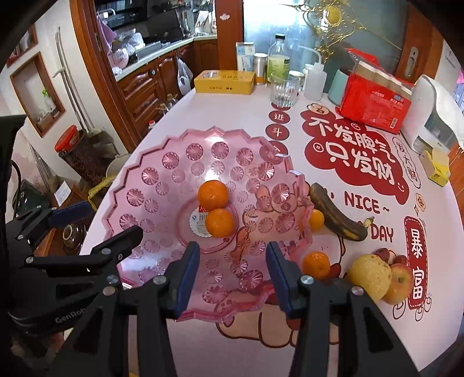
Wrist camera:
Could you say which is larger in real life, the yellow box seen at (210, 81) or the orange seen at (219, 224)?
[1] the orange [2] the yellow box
[2]
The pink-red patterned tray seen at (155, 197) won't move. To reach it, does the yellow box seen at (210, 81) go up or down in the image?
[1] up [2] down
[2]
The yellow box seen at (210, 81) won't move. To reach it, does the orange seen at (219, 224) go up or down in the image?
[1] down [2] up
[2]
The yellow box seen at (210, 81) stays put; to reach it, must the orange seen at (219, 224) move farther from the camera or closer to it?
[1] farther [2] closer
[1]
